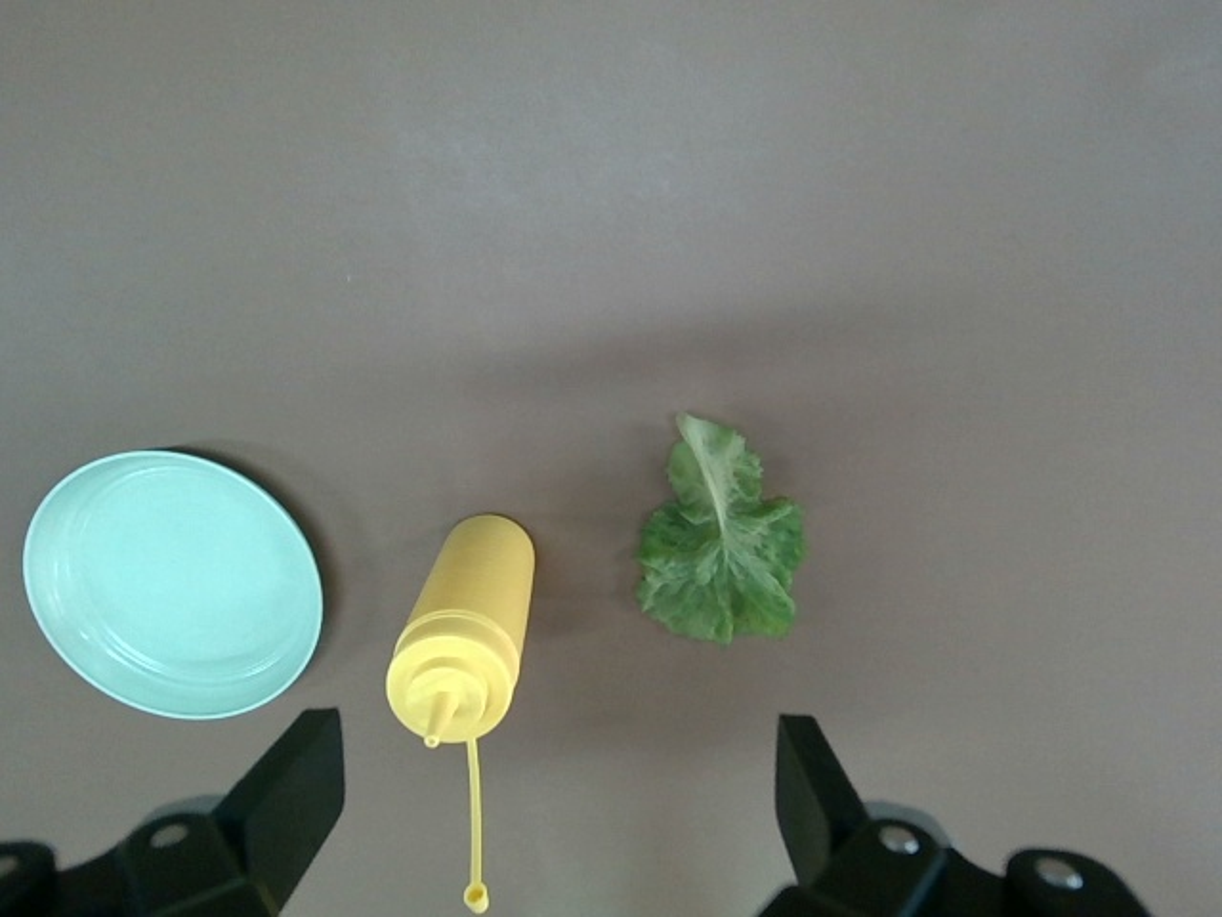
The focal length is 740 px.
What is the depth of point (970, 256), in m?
0.459
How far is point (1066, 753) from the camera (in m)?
0.567
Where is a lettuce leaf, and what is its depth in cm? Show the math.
Pixel: (720, 545)
Edges: (647, 518), (804, 549)
Apparent span = √((804 - 647)² + (549 - 518)²) = 160 px
Real span ≈ 11.3 cm
Depth = focal length × real span / apparent span = 740 × 11.3 / 160 = 52.3 cm
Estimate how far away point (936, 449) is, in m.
0.496
